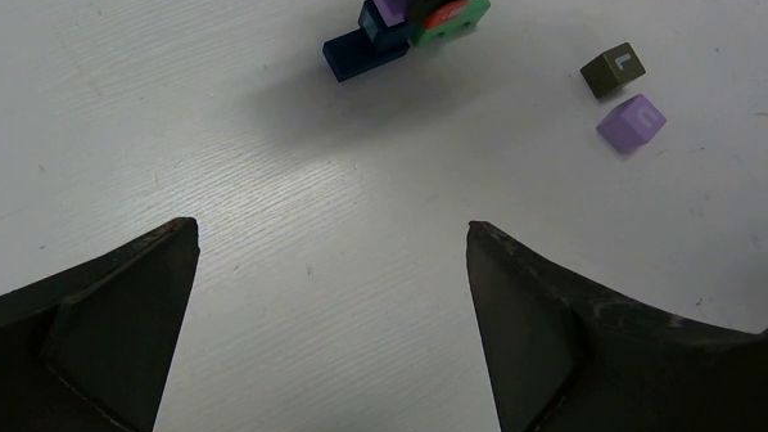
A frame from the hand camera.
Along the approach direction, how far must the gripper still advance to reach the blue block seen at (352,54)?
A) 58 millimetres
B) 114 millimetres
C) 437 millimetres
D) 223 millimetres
D
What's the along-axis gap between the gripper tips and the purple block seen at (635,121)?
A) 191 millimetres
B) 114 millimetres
A
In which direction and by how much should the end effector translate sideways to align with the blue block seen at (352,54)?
8 millimetres to the right
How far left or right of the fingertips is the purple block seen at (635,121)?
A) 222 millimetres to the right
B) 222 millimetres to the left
A
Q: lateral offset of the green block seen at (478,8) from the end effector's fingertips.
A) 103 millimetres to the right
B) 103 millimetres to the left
A
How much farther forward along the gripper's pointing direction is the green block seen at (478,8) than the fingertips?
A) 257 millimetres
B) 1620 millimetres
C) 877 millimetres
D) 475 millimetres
A
